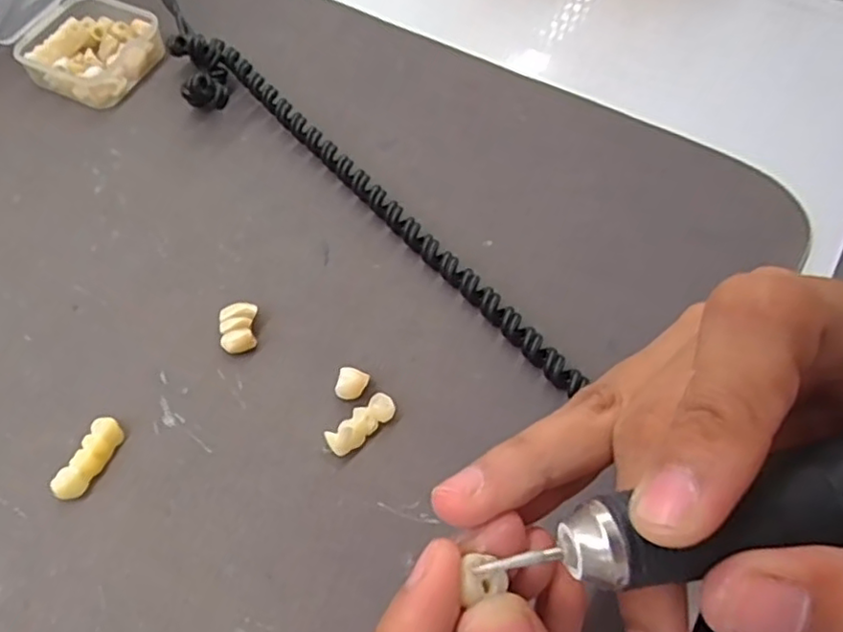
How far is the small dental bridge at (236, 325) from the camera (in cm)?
23.5
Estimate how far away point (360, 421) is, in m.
0.210
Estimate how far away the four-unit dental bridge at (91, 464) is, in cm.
21.2
